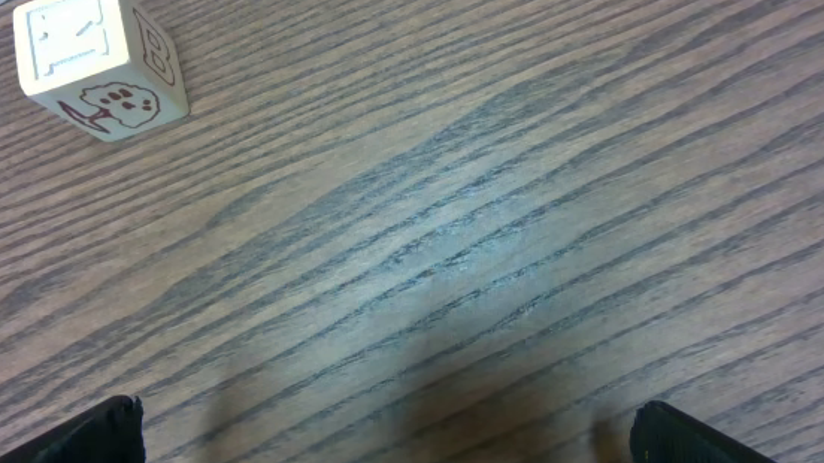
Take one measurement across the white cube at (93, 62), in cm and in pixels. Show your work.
True size ≈ 4.2 cm
Edges: (21, 87), (168, 38)
Size in the image = √((168 - 21)² + (87 - 38)²) = 155 px
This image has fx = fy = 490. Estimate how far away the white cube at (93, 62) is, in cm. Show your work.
Distance from the camera = focal length · true size / size in the image = 490 · 4.2 / 155 = 13.3 cm
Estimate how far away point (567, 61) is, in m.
0.144
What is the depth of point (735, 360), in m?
0.121
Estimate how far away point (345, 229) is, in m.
0.141
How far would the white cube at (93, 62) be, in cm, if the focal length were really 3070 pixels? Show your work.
Distance from the camera = focal length · true size / size in the image = 3070 · 4.2 / 155 = 83.2 cm
